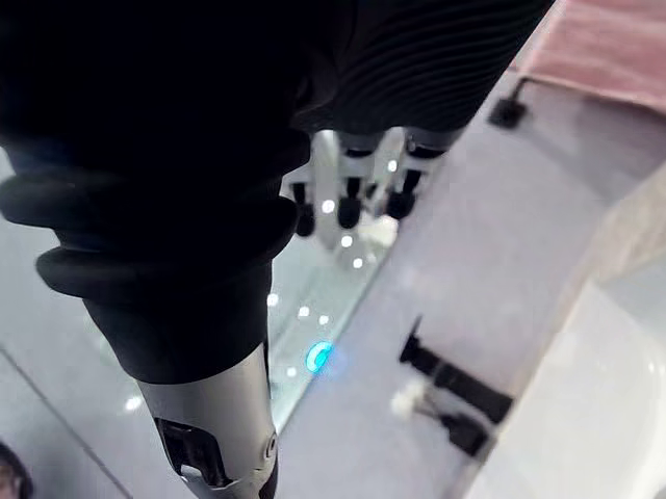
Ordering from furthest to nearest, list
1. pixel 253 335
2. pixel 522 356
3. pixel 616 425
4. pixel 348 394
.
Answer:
pixel 348 394 → pixel 522 356 → pixel 616 425 → pixel 253 335

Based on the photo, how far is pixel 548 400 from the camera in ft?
1.353

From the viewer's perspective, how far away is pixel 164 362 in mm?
74

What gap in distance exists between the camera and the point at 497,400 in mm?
466

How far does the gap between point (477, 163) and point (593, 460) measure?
51.7 centimetres

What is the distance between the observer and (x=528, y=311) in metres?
0.539

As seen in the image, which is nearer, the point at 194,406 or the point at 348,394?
the point at 194,406

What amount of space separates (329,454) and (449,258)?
44.4cm

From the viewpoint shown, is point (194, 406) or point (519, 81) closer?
point (194, 406)

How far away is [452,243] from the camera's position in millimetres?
611

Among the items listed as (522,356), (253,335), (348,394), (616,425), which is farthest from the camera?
(348,394)

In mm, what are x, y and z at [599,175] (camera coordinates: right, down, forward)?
(505, -159, 570)

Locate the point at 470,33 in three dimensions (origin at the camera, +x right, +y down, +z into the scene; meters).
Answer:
(0.029, -0.045, 0.062)

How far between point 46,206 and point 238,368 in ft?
0.176

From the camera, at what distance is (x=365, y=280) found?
67.1cm

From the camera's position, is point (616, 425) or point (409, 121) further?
point (616, 425)

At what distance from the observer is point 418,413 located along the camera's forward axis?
572 millimetres

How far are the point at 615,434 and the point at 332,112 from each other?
1.668 feet

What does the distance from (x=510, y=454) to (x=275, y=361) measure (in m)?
0.453

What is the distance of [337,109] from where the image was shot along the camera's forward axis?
3.07 inches

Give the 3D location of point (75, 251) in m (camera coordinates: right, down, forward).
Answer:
(-0.046, -0.002, 0.059)

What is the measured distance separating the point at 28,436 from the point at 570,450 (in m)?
1.183

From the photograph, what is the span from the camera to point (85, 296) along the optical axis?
61 millimetres
